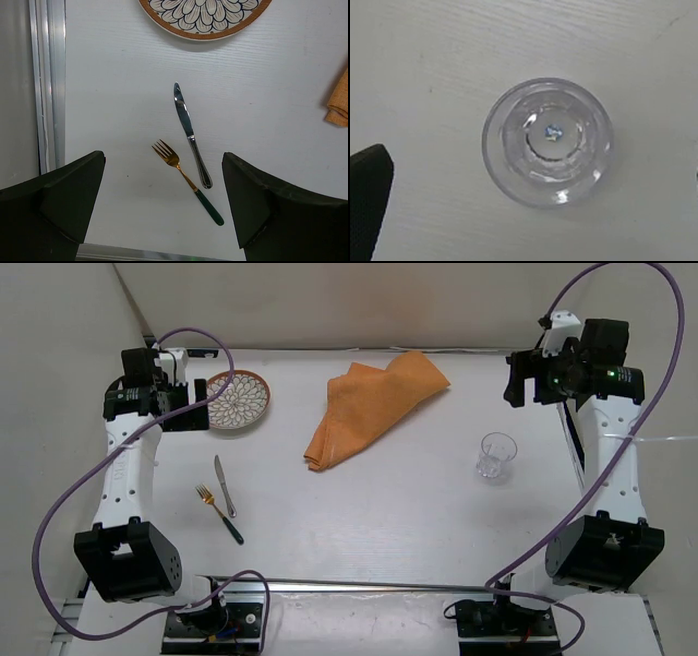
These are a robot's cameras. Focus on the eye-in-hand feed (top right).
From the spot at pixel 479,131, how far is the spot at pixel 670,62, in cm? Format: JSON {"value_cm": 16.2}
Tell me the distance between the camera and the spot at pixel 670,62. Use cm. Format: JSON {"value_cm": 40.1}
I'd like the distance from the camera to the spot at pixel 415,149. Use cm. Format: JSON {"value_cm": 42.6}
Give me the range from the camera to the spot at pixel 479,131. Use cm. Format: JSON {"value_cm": 42.1}
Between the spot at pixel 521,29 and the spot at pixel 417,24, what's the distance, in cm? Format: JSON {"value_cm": 8.4}
